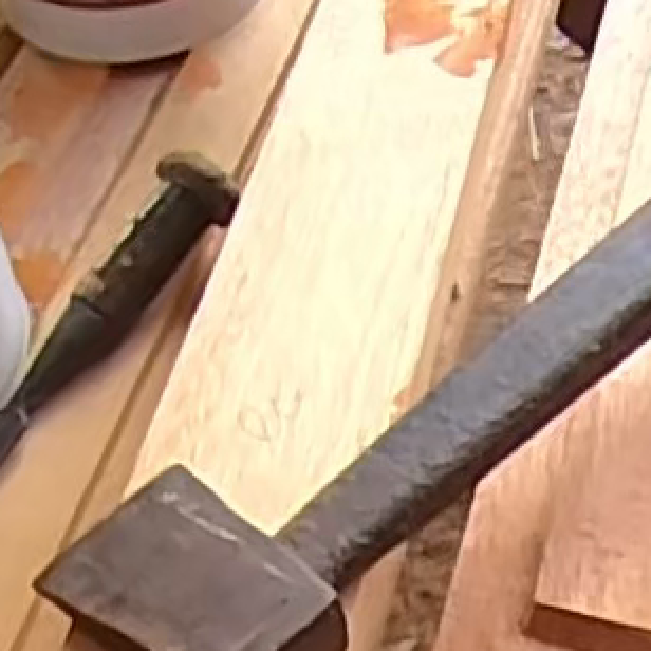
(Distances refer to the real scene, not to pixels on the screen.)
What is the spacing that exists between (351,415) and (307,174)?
148 mm

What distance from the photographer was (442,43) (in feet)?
2.436

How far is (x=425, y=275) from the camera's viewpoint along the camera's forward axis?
2.081 feet

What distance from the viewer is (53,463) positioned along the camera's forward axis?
0.642m

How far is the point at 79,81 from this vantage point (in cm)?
83.0

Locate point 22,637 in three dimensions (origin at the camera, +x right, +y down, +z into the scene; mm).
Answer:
(-130, 133, 595)

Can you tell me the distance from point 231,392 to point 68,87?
0.308 meters

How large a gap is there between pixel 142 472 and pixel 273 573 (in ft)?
0.293

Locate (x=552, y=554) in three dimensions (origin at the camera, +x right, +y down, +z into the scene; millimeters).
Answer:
(98, 99, 610)

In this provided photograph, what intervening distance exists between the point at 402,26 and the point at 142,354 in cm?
23.3

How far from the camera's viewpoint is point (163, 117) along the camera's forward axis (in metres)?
0.797

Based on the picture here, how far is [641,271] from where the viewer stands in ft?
1.923

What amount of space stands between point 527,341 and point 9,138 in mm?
367

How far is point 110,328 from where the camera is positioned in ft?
2.189

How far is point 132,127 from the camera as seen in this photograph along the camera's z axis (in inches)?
31.29

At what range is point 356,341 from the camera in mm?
609

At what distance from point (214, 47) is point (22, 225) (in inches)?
6.35

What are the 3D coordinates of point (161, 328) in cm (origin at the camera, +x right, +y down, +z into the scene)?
(-8.1, 0.1, 68.0)
